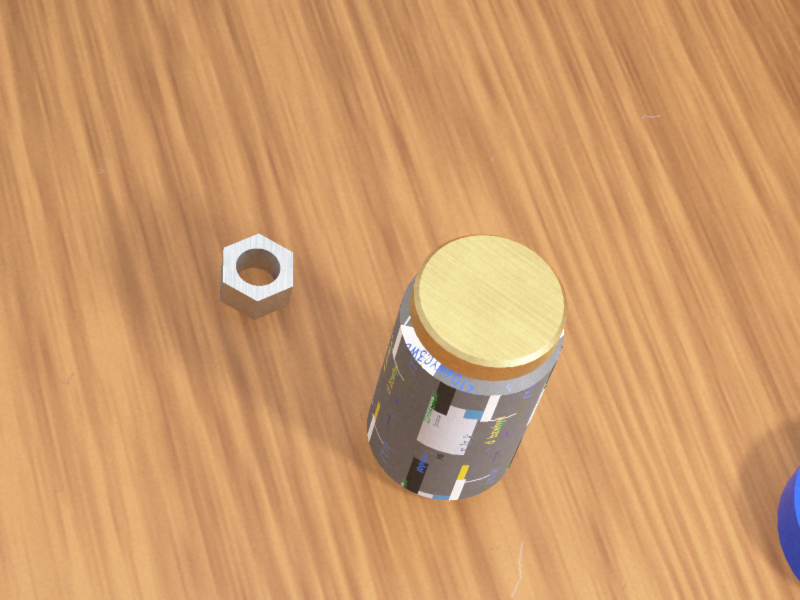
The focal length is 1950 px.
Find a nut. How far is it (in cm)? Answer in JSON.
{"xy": [262, 259], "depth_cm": 90.9}
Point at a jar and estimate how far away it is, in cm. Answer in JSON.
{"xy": [466, 366], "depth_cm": 76.9}
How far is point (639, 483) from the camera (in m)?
0.887
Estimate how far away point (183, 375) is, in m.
0.879
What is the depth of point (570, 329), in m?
0.925
